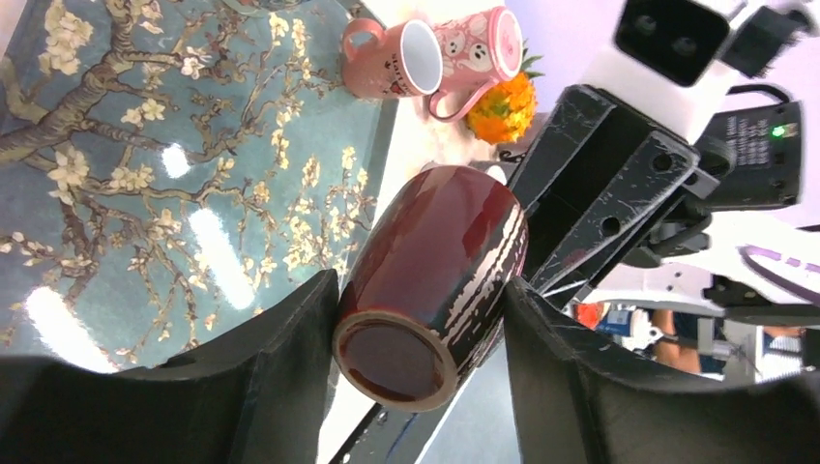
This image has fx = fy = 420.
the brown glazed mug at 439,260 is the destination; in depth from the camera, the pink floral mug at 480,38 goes closer
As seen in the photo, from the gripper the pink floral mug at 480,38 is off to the right.
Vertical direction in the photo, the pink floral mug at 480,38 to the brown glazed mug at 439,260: down.
